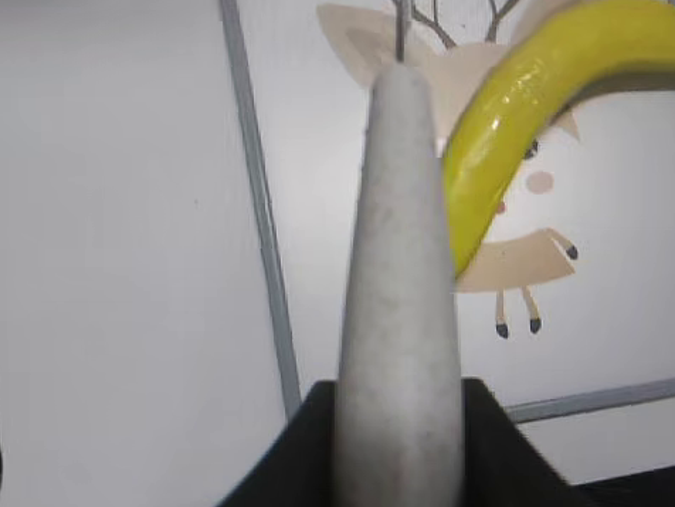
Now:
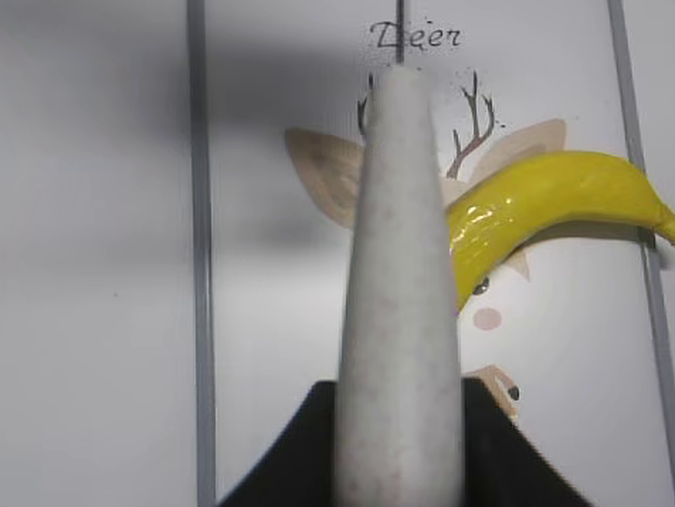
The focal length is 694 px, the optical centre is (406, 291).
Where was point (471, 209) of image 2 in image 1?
[517, 67]
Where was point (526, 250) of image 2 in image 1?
[574, 109]
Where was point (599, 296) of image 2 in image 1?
[649, 149]
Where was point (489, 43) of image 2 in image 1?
out of view
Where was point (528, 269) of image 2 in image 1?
[576, 128]
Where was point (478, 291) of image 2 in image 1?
[528, 156]
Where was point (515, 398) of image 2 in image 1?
[573, 258]
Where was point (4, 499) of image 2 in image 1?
[93, 395]
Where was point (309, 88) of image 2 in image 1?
out of view
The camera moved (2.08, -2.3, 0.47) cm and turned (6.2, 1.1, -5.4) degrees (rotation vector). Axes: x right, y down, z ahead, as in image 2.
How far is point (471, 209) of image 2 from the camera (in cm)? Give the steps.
Same point in image 1: (517, 67)
Lens distortion: small
Without the rotation = (517, 67) rotated by (-6.2, -1.1, 5.4) degrees = (517, 158)
Disparity in y = 158 - 209 = -51 px
Pixels from centre = 158 - 291 = -133 px
Depth = (focal length * move down - pixels from centre * move ahead) / disparity = (694 * (-2.3) - (-133) * 0.47) / (-51) = (-1596.2 - (-62.51)) / (-51) = -1533.69 / (-51) = 30.1 cm
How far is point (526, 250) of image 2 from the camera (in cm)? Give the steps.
Same point in image 1: (574, 109)
Lens distortion: small
Without the rotation = (574, 109) rotated by (-6.2, -1.1, 5.4) degrees = (569, 203)
Disparity in y = 203 - 250 = -47 px
Pixels from centre = 203 - 291 = -88 px
Depth = (focal length * move down - pixels from centre * move ahead) / disparity = (694 * (-2.3) - (-88) * 0.47) / (-47) = (-1596.2 - (-41.36)) / (-47) = -1554.84 / (-47) = 33.1 cm
